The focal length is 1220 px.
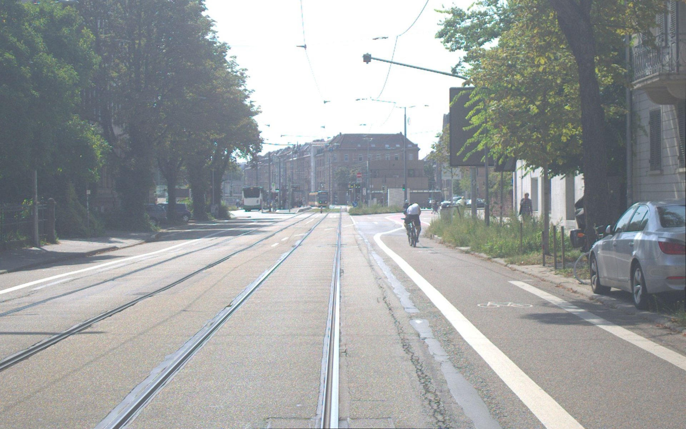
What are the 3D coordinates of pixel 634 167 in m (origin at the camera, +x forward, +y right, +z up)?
(40.73, 9.77, 1.40)

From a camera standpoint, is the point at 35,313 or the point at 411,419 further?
the point at 35,313

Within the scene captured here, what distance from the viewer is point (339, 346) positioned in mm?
12911

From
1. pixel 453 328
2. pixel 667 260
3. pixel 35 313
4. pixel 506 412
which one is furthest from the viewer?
pixel 35 313

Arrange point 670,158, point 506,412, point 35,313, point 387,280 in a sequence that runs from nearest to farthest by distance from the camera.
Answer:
1. point 506,412
2. point 35,313
3. point 387,280
4. point 670,158

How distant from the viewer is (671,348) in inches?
500

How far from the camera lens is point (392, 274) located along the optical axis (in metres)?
24.4

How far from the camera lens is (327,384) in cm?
1026

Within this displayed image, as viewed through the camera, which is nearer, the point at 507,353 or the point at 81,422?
the point at 81,422

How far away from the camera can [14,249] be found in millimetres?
39569

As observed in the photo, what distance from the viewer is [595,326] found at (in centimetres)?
1493

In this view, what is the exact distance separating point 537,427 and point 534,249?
23669 mm

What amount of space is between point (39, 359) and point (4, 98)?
25.3 meters

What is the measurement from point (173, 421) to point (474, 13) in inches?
1280

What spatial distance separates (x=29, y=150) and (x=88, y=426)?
29.7 m

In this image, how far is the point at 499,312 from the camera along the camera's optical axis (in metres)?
16.6

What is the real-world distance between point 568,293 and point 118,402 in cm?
1191

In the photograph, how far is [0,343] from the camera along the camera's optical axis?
43.3ft

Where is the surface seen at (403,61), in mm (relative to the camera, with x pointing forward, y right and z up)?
(41398, 2140, 4992)

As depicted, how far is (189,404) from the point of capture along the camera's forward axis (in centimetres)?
926

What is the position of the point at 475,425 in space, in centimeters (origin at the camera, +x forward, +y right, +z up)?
(824, 91, -144)

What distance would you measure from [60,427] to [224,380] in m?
2.29

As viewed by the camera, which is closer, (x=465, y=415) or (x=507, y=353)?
(x=465, y=415)
